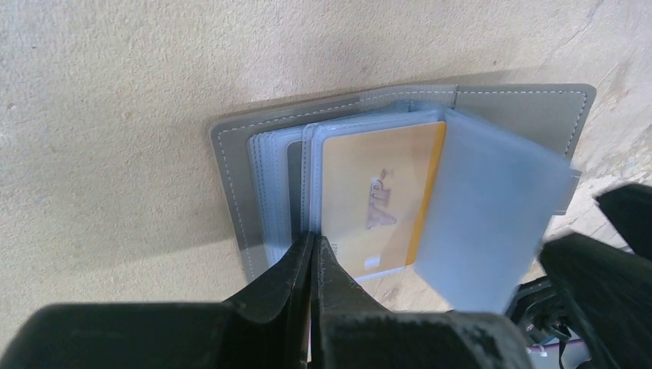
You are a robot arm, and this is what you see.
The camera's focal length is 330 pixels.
1. How far does the TCP still need to travel forward to reach the level of the gold credit card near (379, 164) (cm)?
1.5
2. Sideways move to line up with the gold credit card, please. [cm]
2.7 to the right
